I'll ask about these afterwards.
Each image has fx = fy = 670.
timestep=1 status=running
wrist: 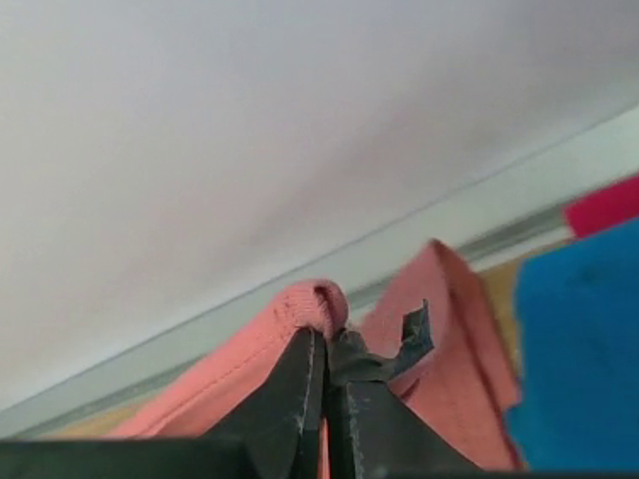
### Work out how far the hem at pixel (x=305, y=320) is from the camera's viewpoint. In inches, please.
5.8

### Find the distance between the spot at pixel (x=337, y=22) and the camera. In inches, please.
6.2

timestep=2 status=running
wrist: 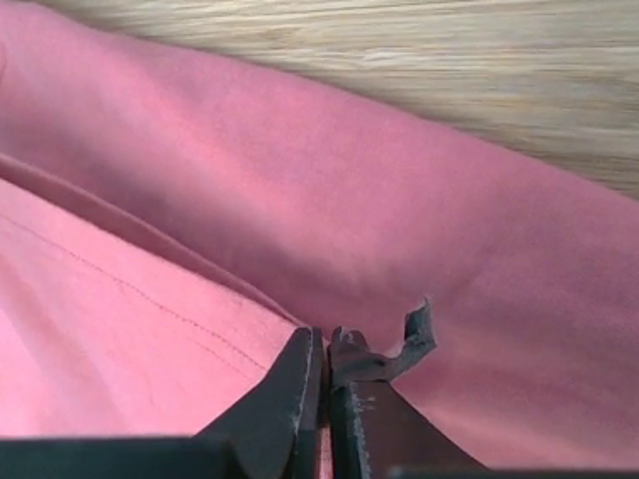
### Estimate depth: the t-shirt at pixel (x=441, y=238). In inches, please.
5.7

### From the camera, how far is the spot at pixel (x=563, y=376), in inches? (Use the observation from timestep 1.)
5.4

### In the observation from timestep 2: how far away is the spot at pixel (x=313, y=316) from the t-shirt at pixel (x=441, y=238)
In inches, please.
1.7

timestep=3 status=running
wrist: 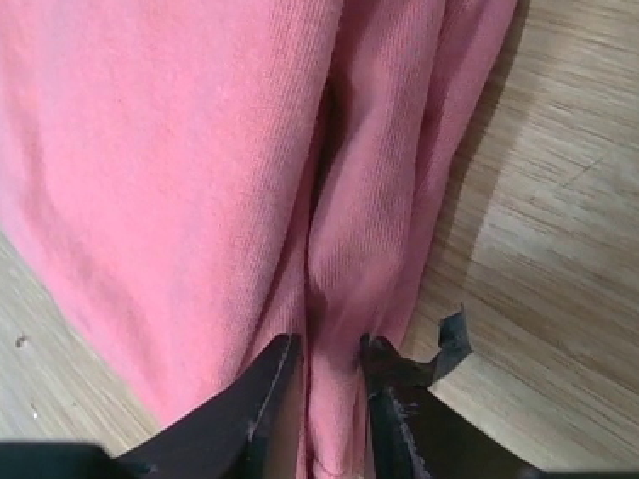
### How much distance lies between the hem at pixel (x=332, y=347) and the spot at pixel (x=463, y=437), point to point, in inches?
2.5

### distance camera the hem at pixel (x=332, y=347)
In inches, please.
5.9

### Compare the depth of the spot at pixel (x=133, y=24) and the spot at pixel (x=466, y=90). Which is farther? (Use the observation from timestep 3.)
spot at pixel (x=133, y=24)

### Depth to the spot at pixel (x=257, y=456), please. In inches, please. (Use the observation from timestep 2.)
3.1

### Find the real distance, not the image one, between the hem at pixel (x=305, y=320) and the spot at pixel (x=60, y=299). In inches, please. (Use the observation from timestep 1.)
7.7

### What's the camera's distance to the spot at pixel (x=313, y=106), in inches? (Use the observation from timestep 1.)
7.4

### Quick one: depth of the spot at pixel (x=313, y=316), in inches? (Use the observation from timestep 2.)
6.7

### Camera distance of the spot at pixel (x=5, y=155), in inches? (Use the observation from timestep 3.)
10.4

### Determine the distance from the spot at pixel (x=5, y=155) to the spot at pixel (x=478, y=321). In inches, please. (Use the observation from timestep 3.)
8.1

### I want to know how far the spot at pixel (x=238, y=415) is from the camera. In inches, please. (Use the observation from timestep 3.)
3.7

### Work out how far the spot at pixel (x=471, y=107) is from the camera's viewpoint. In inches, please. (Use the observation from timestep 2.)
6.0

